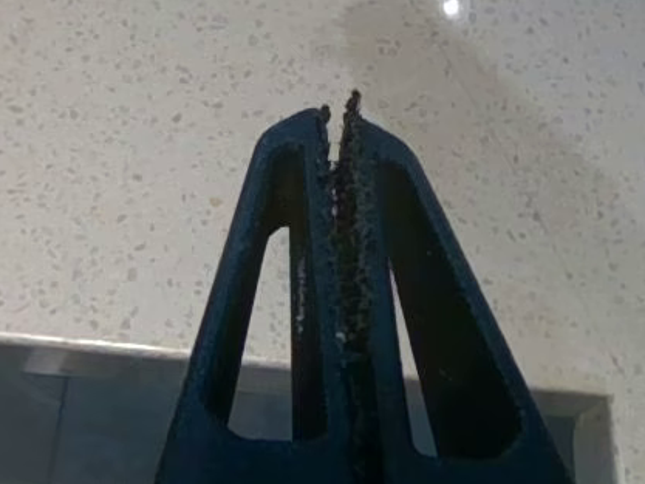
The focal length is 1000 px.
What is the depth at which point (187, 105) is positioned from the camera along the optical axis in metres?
0.384

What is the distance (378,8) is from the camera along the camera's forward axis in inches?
16.19

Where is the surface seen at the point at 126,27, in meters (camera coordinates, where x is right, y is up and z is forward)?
(-0.080, 0.087, 0.394)

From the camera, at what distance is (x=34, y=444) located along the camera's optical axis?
112.5cm

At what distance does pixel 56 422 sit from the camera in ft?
3.753

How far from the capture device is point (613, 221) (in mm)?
386

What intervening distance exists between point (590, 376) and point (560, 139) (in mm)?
94

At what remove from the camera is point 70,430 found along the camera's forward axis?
1.144 meters

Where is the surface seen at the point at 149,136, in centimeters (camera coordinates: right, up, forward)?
(-6.7, 4.1, 37.6)

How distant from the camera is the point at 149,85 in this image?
1.262 feet

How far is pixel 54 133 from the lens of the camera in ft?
1.221

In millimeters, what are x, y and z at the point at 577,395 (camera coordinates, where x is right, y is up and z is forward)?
(88, -53, 360)

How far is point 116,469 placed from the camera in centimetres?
113.4
